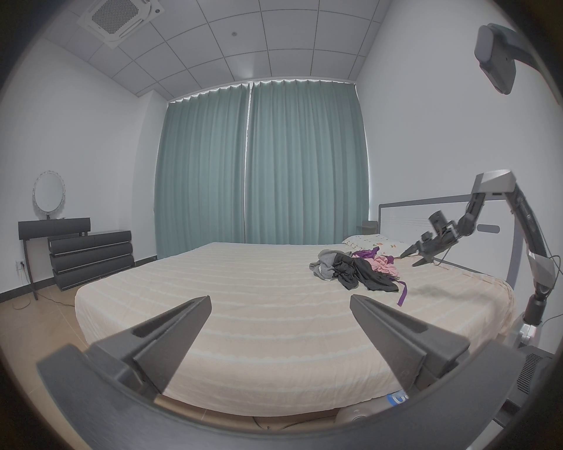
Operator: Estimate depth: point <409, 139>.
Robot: About 982 millimeters
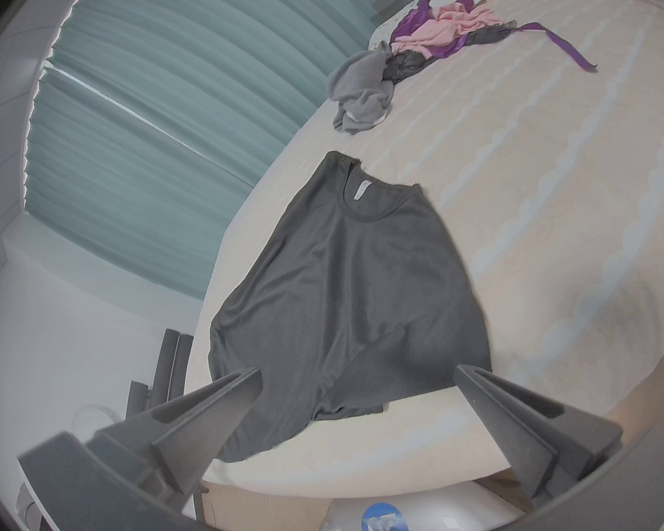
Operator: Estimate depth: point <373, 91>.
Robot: About 345 millimeters
